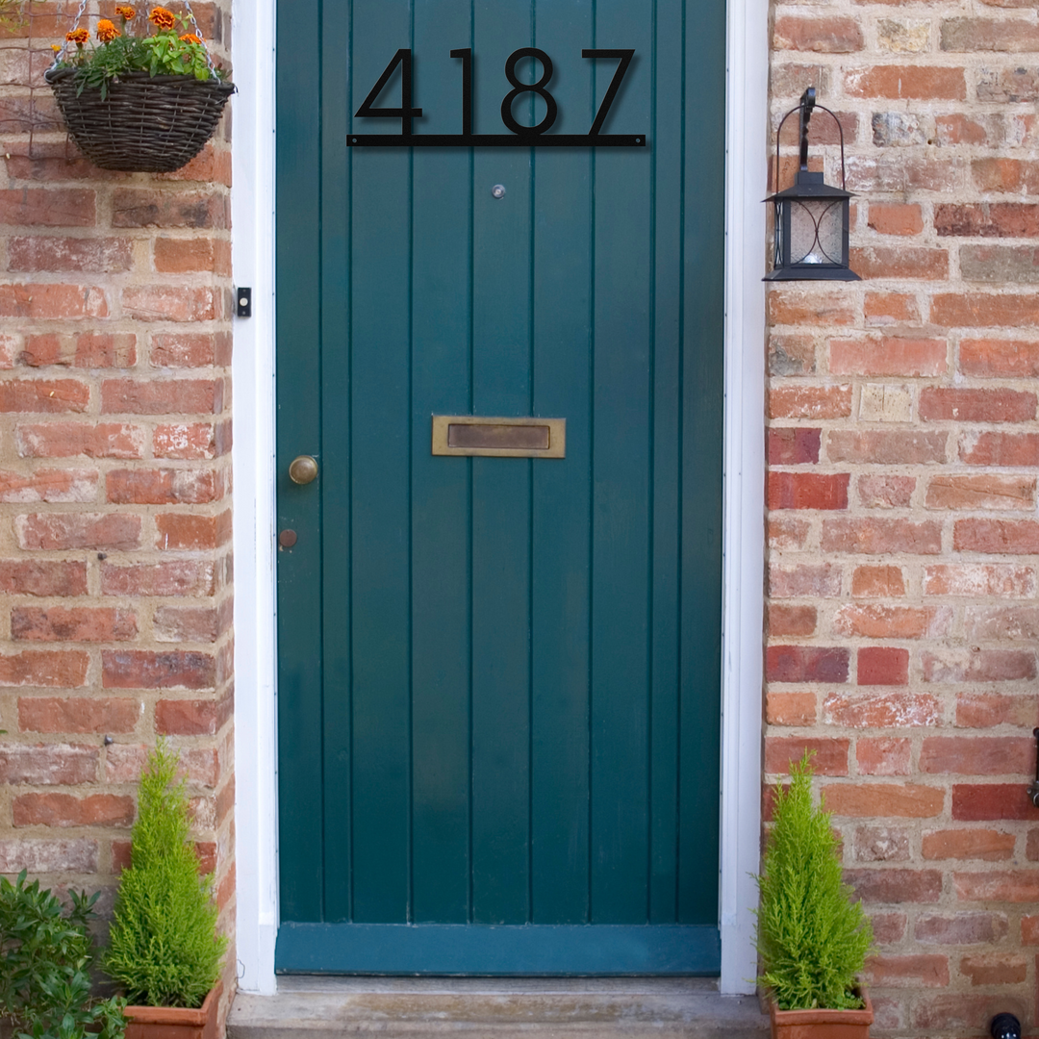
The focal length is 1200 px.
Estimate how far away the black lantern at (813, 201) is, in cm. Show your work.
Edge pixels: (809, 87), (812, 280)
True span ≈ 35.0 cm
Span in pixels = √((812 - 809)² + (280 - 87)²) = 193 px
Distance = focal length · true span / span in pixels = 1200 · 35.0 / 193 = 217.6 cm
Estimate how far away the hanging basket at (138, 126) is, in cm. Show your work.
Edge pixels: (45, 79), (234, 89)
True span ≈ 33.3 cm
Span in pixels = √((234 - 45)² + (89 - 79)²) = 189 px
Distance = focal length · true span / span in pixels = 1200 · 33.3 / 189 = 211.4 cm
